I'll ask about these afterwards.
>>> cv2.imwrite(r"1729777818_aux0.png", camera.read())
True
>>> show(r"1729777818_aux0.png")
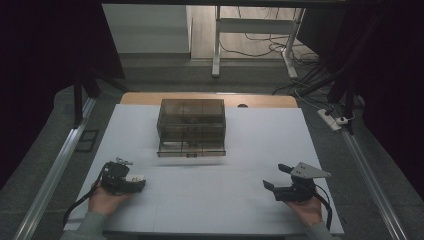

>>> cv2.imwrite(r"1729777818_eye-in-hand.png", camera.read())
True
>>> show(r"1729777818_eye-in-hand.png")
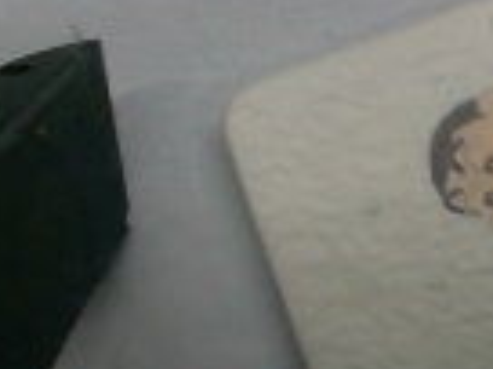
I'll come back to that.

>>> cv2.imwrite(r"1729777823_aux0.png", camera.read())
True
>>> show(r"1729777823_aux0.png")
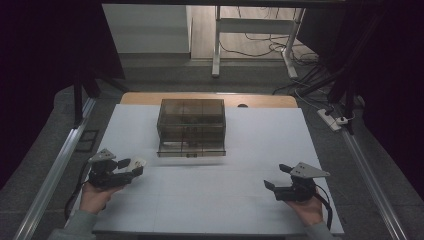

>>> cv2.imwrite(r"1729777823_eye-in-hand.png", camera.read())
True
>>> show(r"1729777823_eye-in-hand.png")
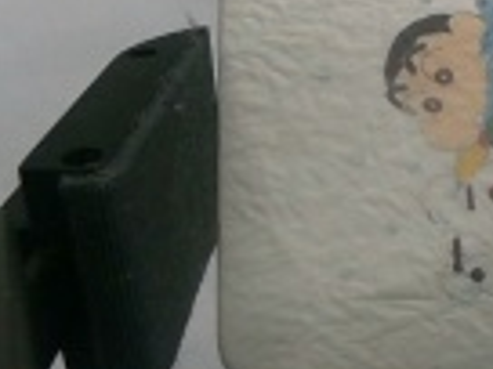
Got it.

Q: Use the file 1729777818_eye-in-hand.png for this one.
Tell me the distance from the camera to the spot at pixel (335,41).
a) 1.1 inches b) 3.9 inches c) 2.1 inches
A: b
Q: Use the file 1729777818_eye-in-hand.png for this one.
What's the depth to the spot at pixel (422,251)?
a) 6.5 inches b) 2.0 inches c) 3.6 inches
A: c
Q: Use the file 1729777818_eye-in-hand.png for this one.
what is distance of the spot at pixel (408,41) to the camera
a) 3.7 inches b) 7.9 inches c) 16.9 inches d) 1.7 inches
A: a
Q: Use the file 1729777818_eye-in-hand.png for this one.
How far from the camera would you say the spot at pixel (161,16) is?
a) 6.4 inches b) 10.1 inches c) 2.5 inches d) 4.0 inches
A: d
